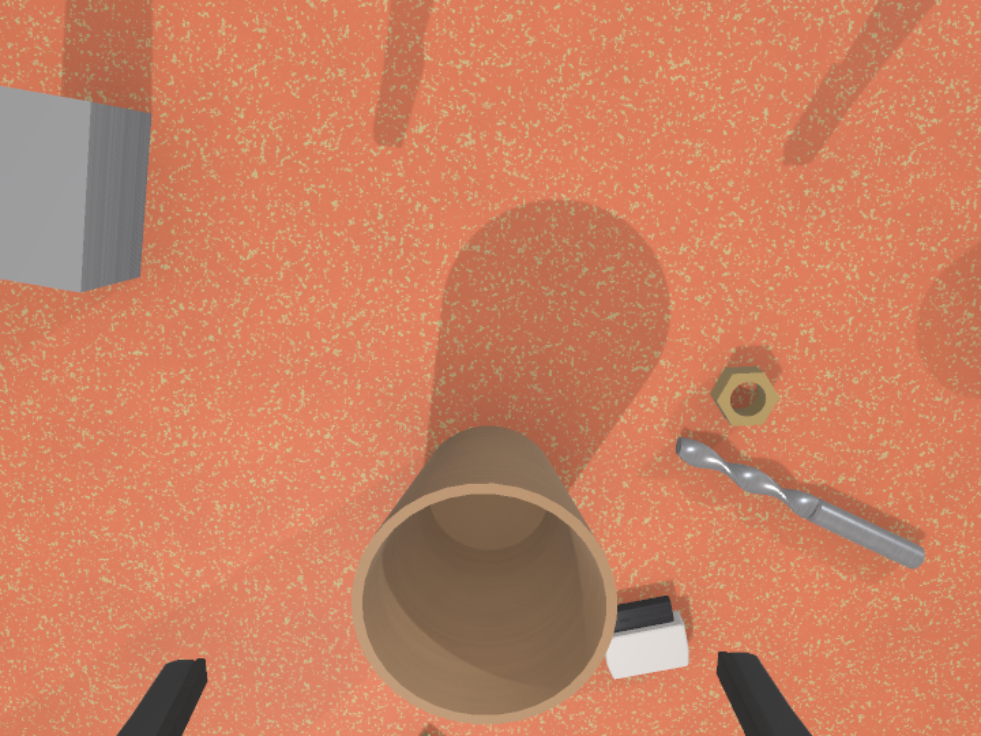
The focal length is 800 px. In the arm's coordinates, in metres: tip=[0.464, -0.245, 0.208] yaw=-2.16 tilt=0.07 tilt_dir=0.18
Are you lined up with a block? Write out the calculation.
Block: pixel (71, 191)
Spot straight below the gripper: (480, 461)
Gap right in the picture ≈ -0.122 m
Gap up in the picture ≈ 0.098 m
Picture right, in the arm's axes = (cos(yaw), sin(yaw)) = (cos(-2.16), sin(-2.16)) = (-0.556, -0.831)
Picture up, in the arm's axes = (-sin(yaw), cos(yaw)) = (0.831, -0.556)
Move = gap right × picture right + gap up × picture up = -0.122 × (-0.556, -0.831) + 0.098 × (0.831, -0.556) = (0.149, 0.047) m
Goal = tip + move = (0.464, -0.245) + (0.149, 0.047) = (0.613, -0.198) m
Length of the move = √(0.149² + 0.047²) = 0.156 m
Lined up (within 0.02 m)? 0.156 ≥ 0.02, so no
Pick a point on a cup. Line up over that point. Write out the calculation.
Cup: pixel (485, 585)
Spot straight below the gripper: (480, 461)
Gap right in the picture ≈ 0.003 m
Gap up in the picture ≈ -0.039 m
Picture right, in the arm's axes = (cos(yaw), sin(yaw)) = (cos(-2.16), sin(-2.16)) = (-0.556, -0.831)
Picture up, in the arm's axes = (-sin(yaw), cos(yaw)) = (0.831, -0.556)
Move = gap right × picture right + gap up × picture up = 0.003 × (-0.556, -0.831) + (-0.039) × (0.831, -0.556) = (-0.034, 0.019) m
Goal = tip + move = (0.464, -0.245) + (-0.034, 0.019) = (0.430, -0.226) m
Length of the move = √((-0.034)² + 0.019²) = 0.039 m
Already lined up (within 0.02 m)? 0.039 ≥ 0.02, so no
